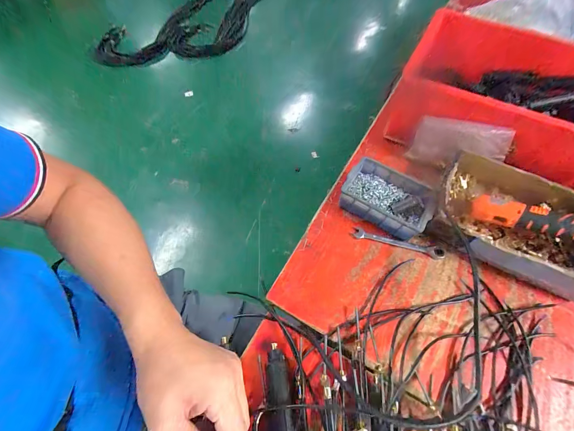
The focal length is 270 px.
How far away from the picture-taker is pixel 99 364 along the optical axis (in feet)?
1.051

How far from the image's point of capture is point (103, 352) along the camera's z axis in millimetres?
325

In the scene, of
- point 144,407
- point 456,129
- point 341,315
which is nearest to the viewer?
point 144,407

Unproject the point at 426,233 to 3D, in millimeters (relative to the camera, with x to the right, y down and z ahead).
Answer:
(232, 30, 446)

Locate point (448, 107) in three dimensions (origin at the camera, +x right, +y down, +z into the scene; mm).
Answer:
(278, -187, 464)

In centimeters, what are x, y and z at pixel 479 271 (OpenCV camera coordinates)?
(31.1, 9.0, 43.4)

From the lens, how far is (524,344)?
14.95 inches

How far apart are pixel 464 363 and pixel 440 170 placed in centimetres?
35.7

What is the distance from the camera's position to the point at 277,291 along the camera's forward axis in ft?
1.360

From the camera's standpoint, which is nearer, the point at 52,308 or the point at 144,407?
the point at 144,407

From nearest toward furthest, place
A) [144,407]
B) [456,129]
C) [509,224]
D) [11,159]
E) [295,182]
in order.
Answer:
1. [144,407]
2. [11,159]
3. [509,224]
4. [456,129]
5. [295,182]

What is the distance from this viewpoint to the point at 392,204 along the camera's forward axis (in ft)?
1.555

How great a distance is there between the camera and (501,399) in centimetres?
34.0

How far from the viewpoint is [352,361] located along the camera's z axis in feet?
1.200

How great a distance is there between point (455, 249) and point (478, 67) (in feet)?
1.844

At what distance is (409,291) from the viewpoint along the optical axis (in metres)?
0.417

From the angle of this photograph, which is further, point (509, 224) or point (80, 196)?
point (509, 224)

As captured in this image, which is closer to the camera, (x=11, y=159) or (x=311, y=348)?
(x=11, y=159)

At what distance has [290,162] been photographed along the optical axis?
1808mm

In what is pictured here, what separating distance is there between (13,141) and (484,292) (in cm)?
64.1

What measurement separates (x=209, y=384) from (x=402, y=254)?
0.347m

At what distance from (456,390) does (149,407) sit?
367 mm

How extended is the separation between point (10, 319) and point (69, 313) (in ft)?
0.168
